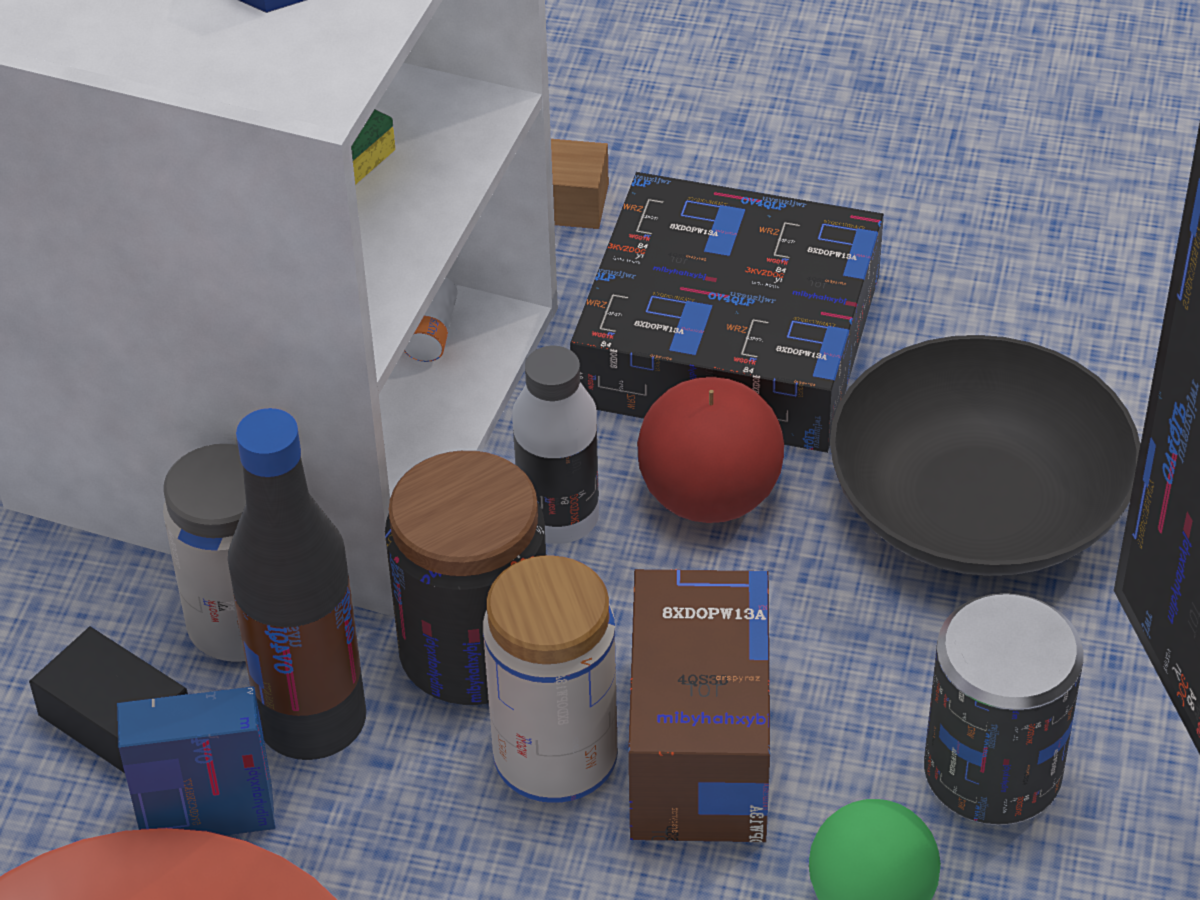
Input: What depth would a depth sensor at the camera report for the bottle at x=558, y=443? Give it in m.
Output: 1.57
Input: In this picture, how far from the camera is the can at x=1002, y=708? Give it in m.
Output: 1.41
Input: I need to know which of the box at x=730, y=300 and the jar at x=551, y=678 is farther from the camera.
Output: box
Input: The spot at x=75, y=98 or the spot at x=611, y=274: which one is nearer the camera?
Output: spot at x=75, y=98
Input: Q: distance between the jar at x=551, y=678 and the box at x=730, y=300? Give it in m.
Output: 0.35
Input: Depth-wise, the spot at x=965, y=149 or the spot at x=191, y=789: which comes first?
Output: spot at x=191, y=789
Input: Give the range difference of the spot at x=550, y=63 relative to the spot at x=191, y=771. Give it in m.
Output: 0.46
